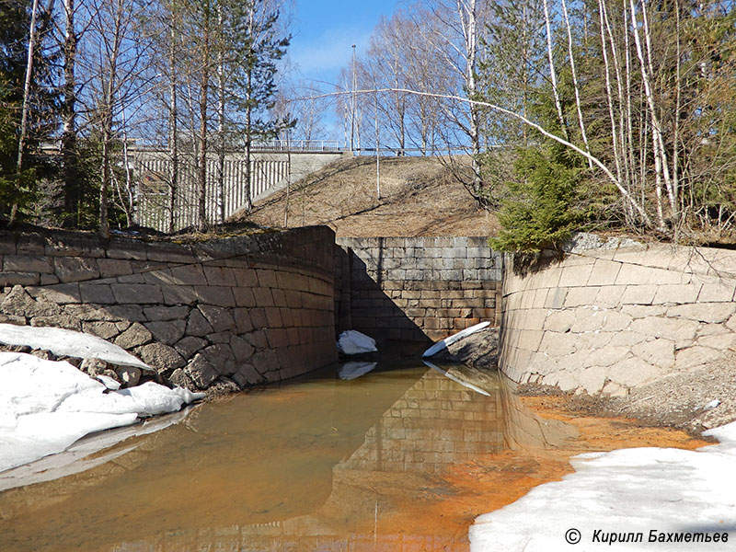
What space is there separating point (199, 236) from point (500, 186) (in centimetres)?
1066

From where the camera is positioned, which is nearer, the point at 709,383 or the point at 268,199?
the point at 709,383

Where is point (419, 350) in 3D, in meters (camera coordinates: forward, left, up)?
(16.16, -1.53, -2.22)

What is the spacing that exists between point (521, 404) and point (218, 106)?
40.0 ft

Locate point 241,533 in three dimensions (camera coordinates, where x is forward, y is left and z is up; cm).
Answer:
(318, 75, -151)

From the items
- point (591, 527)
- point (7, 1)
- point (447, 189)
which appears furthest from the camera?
point (447, 189)

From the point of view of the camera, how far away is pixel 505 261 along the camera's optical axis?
1263 centimetres

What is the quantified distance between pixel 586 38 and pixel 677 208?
4072 mm

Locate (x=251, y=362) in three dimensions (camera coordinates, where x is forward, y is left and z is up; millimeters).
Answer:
(8836, 1905, -1423)

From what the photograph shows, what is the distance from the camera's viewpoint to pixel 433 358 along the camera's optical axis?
48.7ft

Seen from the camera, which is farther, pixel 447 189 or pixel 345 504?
pixel 447 189

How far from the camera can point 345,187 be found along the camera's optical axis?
25.5 metres

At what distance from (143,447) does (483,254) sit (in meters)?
12.9

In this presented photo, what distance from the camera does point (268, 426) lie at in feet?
20.1

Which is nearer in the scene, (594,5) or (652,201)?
(652,201)

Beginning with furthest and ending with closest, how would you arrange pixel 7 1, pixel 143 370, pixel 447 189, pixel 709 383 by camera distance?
pixel 447 189 → pixel 7 1 → pixel 143 370 → pixel 709 383

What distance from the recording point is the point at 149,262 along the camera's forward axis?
7.79 meters

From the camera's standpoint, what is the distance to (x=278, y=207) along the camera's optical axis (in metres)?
23.8

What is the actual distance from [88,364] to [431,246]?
11848 mm

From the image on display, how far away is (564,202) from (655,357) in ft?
10.1

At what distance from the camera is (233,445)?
527 cm

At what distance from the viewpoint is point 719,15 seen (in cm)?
864

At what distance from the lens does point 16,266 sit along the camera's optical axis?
6.68m
